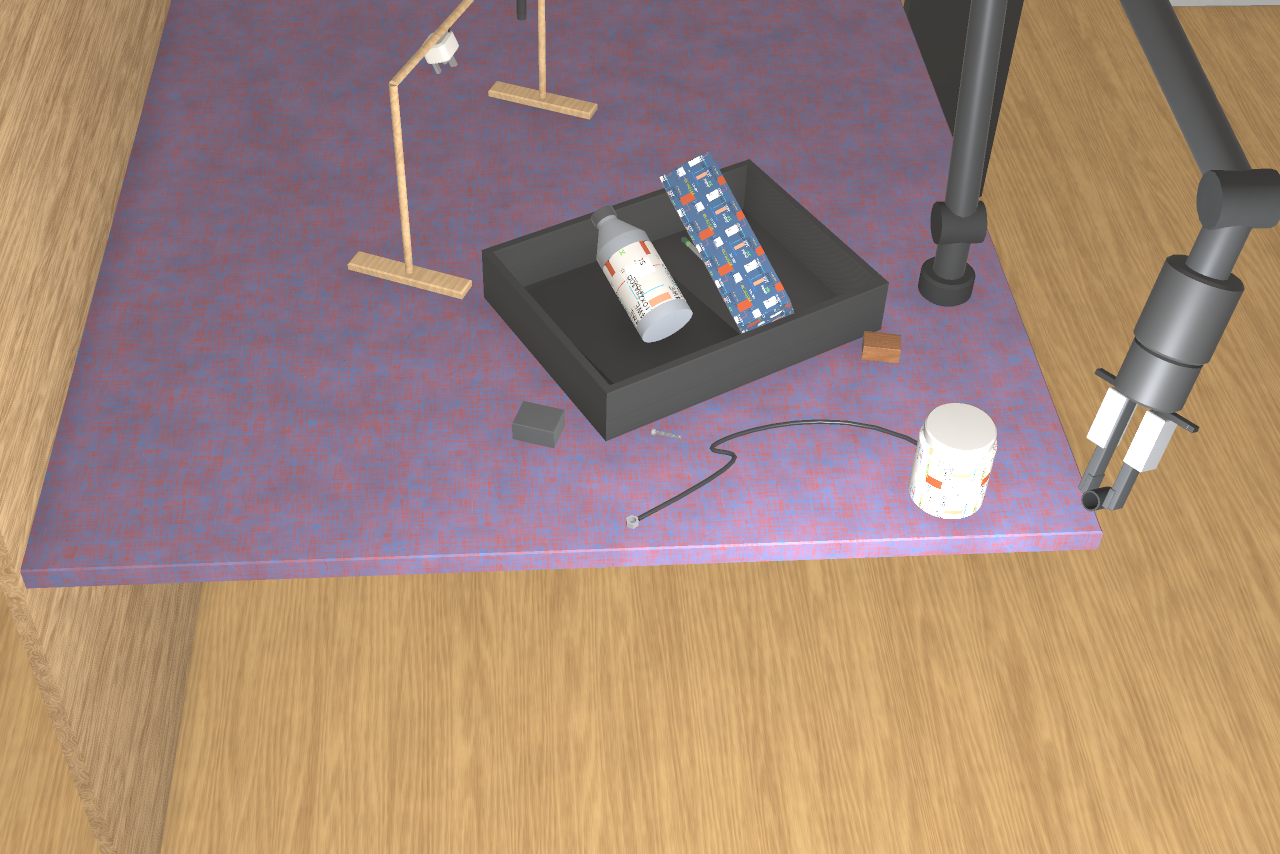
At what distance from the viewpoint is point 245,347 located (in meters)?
1.955

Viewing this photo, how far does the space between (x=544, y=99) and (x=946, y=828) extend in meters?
1.215

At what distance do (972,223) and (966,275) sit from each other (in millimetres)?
90

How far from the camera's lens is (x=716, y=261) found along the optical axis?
191.4cm

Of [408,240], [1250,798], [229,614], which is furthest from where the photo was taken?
[229,614]

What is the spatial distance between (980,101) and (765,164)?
440 mm

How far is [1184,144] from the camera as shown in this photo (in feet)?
12.061

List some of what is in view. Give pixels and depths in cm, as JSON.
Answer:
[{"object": "bottle", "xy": [639, 277], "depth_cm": 189.9}, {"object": "block", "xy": [881, 347], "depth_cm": 195.7}]

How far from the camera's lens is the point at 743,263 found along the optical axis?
6.259 ft

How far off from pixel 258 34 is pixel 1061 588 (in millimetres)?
1574

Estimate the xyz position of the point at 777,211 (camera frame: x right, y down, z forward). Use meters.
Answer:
(0.180, -0.282, 2.110)

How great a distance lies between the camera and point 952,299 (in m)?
2.039

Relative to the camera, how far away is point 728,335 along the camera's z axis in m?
1.953

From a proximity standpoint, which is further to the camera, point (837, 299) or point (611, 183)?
point (611, 183)

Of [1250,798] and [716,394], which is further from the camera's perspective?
[1250,798]

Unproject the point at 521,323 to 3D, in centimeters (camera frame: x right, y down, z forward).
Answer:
(-14.4, -12.5, 195.6)

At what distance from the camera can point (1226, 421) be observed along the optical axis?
118.55 inches

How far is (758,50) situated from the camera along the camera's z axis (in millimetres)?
2487
